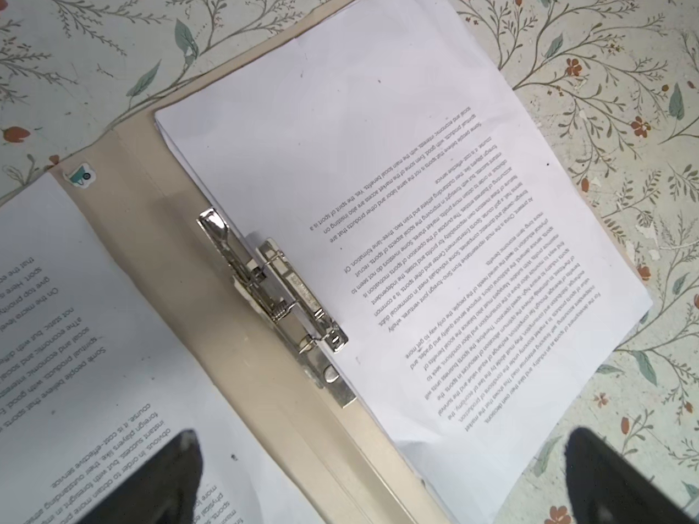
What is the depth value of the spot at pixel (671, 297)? 28 cm.
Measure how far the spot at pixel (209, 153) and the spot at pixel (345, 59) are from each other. 11 cm.
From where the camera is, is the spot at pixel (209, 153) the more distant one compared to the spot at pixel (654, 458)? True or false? False.
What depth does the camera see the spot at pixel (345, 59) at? 25 cm.
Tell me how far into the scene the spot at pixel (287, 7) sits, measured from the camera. 25 cm.
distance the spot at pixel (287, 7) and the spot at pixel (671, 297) 36 cm.
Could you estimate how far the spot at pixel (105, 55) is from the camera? 23 cm.
